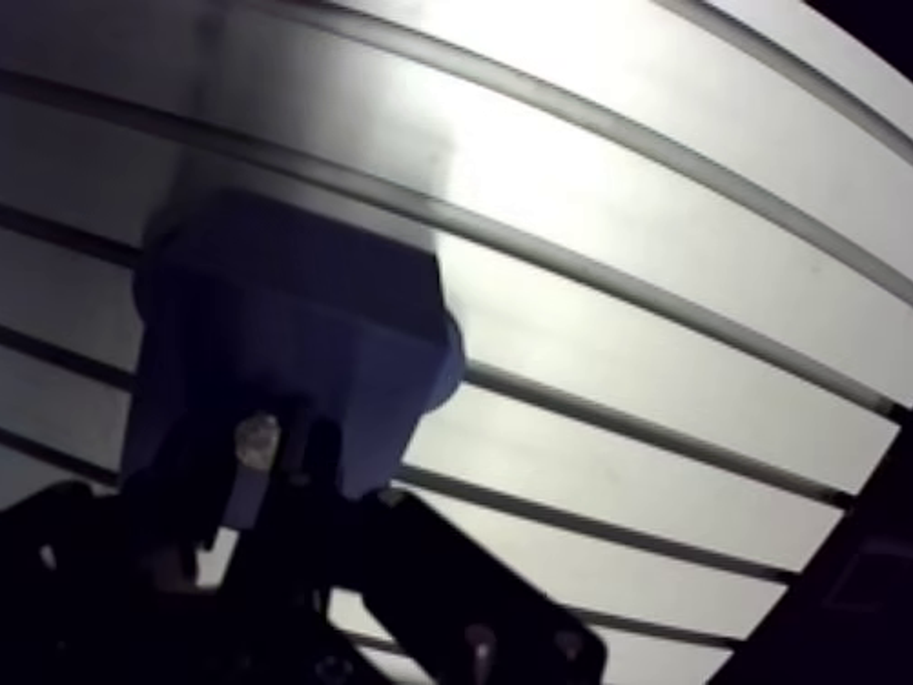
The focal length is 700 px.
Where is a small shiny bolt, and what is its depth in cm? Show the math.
Pixel: (257, 430)
Opposite edges: (257, 414), (257, 470)
Size in pixels = 470 - 414 = 56 px
True size ≈ 1.4 cm
Distance = focal length * true size / size in pixels = 700 * 1.4 / 56 = 17.5 cm
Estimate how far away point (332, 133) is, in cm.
21.5
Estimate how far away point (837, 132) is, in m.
0.205
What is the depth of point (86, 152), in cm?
21.9
